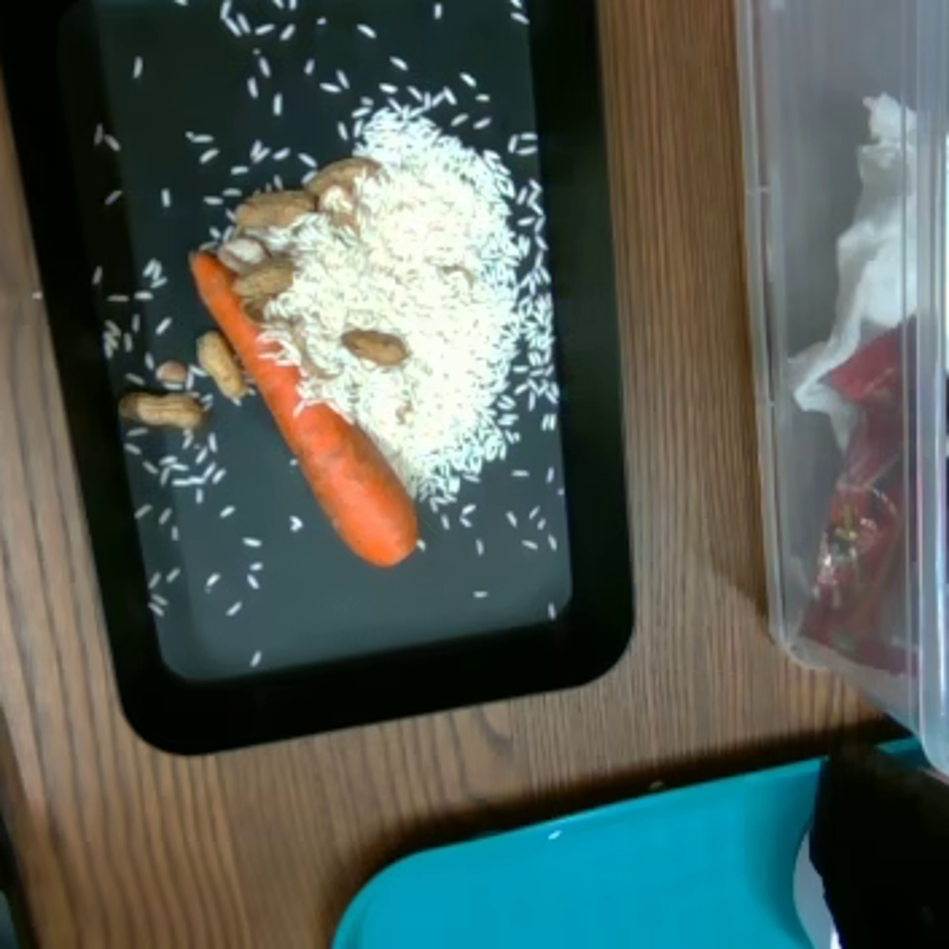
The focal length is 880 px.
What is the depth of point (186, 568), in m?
0.328
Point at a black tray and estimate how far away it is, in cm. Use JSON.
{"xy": [498, 616], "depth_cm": 35.5}
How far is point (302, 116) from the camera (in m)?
0.304
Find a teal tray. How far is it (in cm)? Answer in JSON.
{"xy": [659, 869], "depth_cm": 39.0}
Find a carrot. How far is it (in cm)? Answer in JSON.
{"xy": [361, 496], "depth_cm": 31.2}
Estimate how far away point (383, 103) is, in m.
0.308
